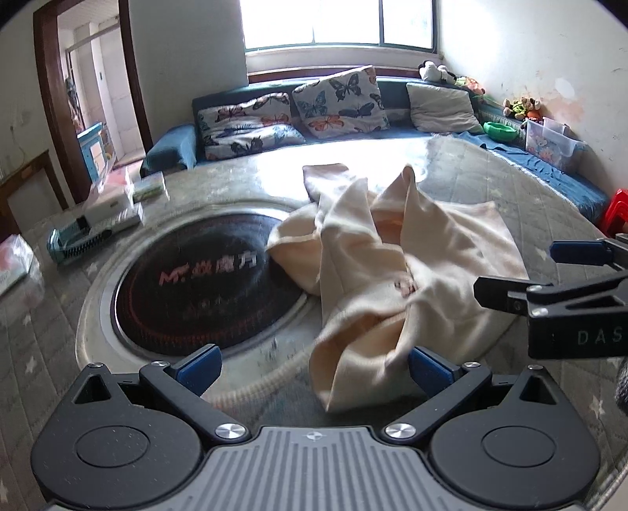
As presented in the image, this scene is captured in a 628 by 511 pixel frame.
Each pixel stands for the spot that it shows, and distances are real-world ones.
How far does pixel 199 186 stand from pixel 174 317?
298 mm

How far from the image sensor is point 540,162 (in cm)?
138.2

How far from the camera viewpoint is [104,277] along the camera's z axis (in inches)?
11.76

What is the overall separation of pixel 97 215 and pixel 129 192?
0.07 meters

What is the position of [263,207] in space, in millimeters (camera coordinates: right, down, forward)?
(-72, -95, 387)

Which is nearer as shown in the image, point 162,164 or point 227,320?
point 227,320

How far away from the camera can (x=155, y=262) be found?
12.40 inches

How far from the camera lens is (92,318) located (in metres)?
0.25

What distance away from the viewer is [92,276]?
301mm

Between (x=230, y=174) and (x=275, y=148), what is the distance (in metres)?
1.22

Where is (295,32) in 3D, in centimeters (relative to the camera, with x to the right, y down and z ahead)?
(-19.7, -226.9, 201.1)

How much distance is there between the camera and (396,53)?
7.197 ft

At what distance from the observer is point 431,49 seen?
226.7 centimetres

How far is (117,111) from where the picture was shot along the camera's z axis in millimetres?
2925

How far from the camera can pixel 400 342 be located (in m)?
0.16

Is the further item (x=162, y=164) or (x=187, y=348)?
(x=162, y=164)

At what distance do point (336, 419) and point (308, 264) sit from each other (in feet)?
0.46

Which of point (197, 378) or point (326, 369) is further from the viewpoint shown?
point (326, 369)

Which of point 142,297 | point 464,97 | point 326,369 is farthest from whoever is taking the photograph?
point 464,97

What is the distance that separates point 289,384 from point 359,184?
0.21 metres

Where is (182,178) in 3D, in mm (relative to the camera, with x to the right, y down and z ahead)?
(-261, -192, 506)

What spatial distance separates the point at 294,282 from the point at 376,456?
23.0cm

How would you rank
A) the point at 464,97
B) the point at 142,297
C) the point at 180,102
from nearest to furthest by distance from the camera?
the point at 142,297
the point at 180,102
the point at 464,97
